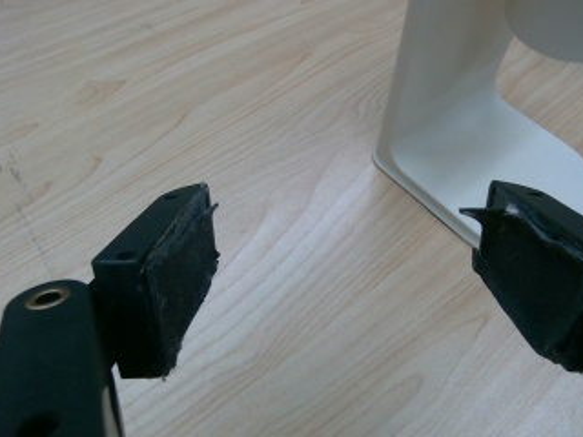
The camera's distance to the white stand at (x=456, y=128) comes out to 25.1 cm.
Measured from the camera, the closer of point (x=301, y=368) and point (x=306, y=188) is point (x=301, y=368).
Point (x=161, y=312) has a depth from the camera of 7.8 cm.
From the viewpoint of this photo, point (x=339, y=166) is 25.6 cm away.
